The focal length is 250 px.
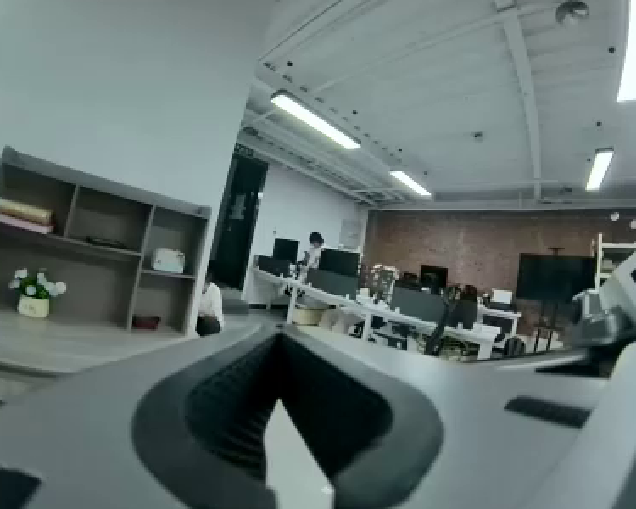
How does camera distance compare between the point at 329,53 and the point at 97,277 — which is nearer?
the point at 97,277

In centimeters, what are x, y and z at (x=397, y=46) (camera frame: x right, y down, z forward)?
(67.8, -153.2, 153.2)

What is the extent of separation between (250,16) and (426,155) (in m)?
3.050

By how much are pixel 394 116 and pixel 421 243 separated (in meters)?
3.113

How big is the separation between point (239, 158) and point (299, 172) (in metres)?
1.136

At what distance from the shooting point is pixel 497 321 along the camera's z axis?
3.378 metres

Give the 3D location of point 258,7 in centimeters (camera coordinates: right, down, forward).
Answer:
(-31.1, -151.6, 108.6)

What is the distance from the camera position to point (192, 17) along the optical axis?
83.3 cm

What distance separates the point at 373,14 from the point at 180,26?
1.274m

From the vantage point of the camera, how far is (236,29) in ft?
3.363

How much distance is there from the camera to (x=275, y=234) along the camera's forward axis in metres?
4.323

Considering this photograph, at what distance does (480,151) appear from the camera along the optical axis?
2.968 metres

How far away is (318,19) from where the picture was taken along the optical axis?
1340mm

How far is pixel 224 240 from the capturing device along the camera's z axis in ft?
14.027

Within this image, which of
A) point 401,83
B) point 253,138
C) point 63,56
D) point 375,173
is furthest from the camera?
point 375,173

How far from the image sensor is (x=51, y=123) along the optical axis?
0.552 m

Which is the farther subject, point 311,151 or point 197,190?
point 311,151

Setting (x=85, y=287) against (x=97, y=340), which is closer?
(x=97, y=340)

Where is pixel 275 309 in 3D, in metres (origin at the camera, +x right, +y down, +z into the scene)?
(-0.717, 0.973, 4.415)

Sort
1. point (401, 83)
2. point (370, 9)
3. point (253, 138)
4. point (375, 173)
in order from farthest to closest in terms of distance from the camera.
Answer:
1. point (375, 173)
2. point (253, 138)
3. point (401, 83)
4. point (370, 9)

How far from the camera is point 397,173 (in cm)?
340.5

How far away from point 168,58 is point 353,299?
261.2cm

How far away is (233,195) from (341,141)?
8.277 feet
